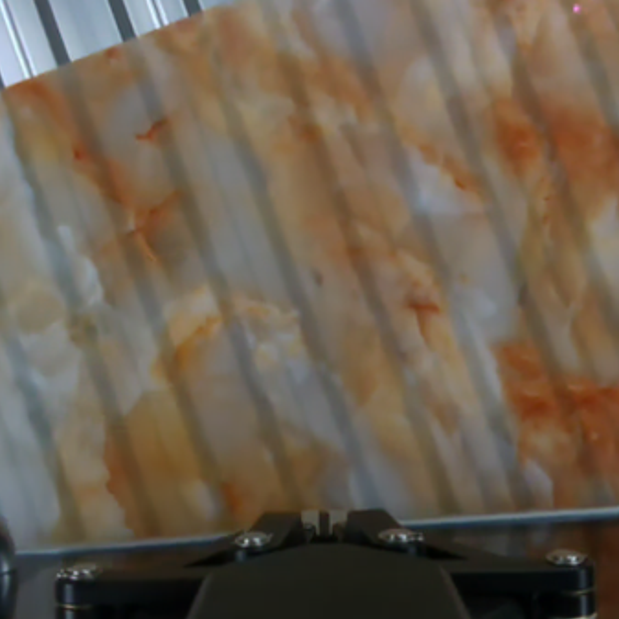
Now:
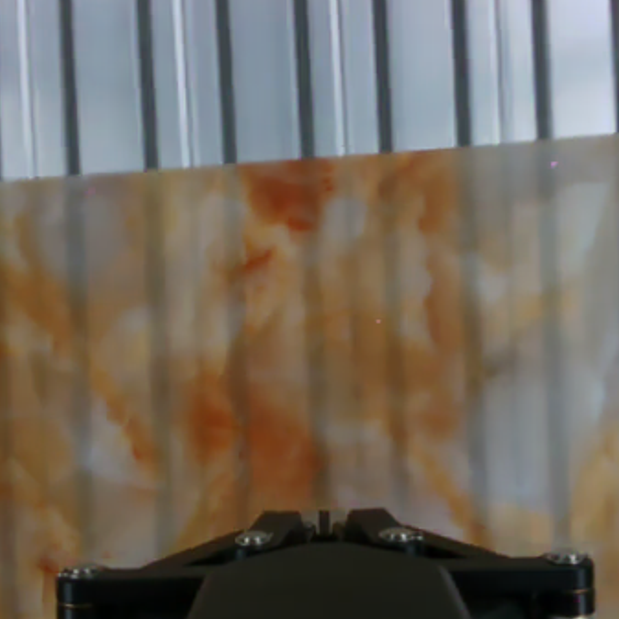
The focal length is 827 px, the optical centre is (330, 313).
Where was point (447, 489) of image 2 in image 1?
out of view
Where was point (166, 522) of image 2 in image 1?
[503, 234]
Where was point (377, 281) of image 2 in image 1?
out of view
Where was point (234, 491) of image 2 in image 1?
[554, 189]
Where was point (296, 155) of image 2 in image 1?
out of view
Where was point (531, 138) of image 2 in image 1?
out of view
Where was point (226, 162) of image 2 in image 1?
out of view
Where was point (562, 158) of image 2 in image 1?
out of view
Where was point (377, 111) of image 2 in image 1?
out of view
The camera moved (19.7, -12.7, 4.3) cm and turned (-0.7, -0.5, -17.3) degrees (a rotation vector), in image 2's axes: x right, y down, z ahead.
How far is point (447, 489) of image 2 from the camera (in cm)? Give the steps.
In image 1: out of view, so can't triangulate
Estimated depth ≈ 42.6 cm
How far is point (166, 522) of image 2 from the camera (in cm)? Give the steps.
In image 1: (503, 234)
Lens distortion: small
With the camera's turn undone = (503, 234) rotated by (0.7, 0.5, 17.3) degrees = (528, 280)
Parallax in x = 528 - 166 = 362 px
Pixels from centre = 528 - 330 = 198 px
Depth = (focal length * move right - pixels from centre * move ahead) / parallax = (827 * 19.7 - 198 * 4.3) / 362 = (16291.9 - 851.4) / 362 = 15440.5 / 362 = 42.7 cm
